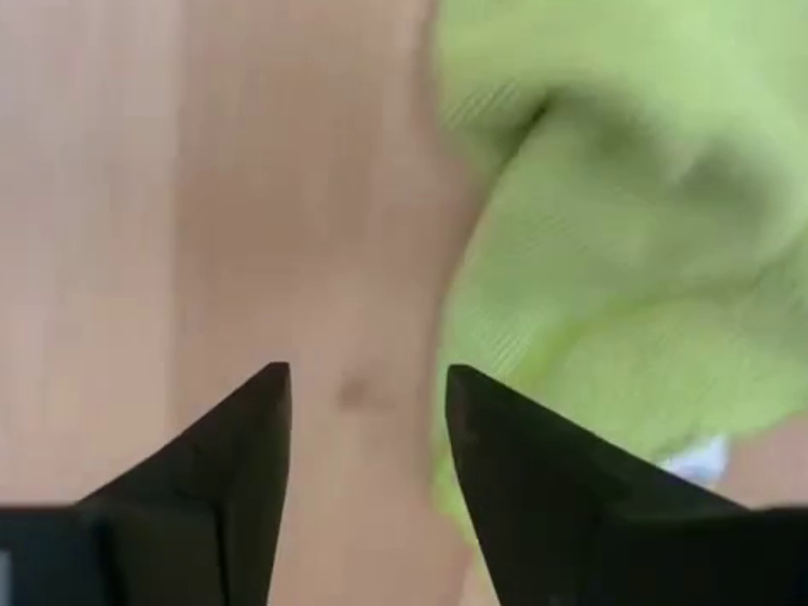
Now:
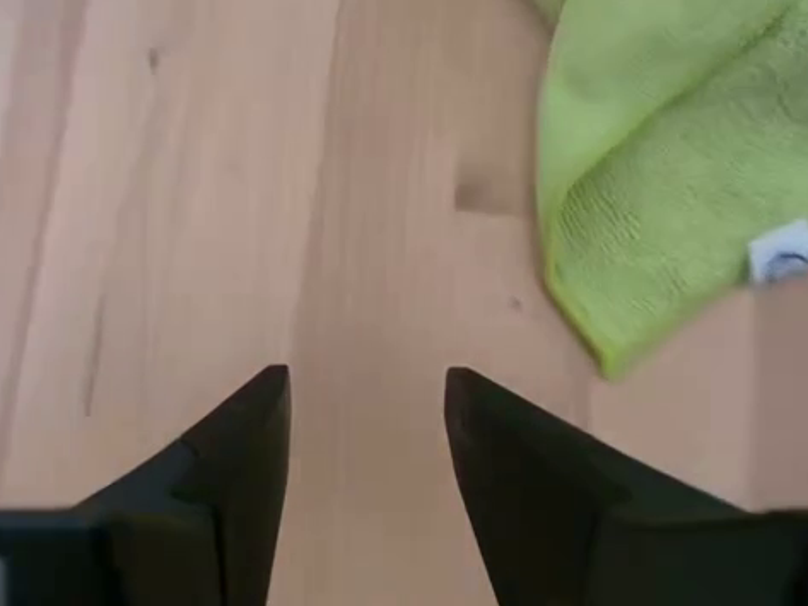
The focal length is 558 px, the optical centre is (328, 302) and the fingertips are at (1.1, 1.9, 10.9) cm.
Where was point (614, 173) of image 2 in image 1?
[545, 371]
